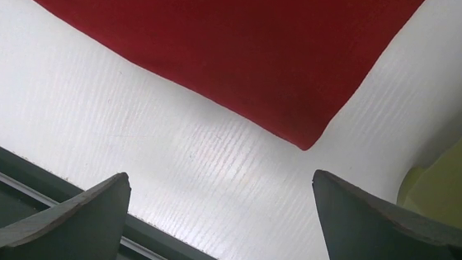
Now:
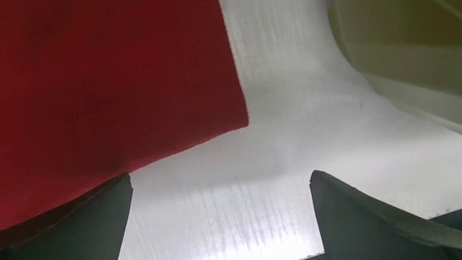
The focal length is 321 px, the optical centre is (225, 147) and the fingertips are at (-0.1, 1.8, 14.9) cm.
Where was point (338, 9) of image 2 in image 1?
[421, 177]
